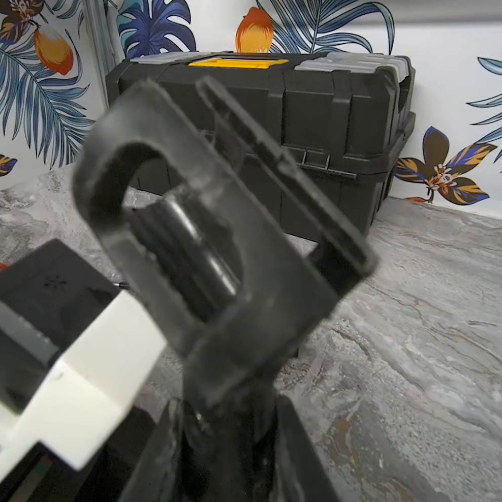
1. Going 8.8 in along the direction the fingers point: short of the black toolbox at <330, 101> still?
yes
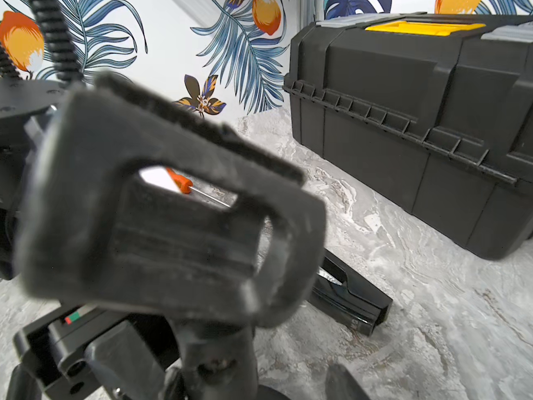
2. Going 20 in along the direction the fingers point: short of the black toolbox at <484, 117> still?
no
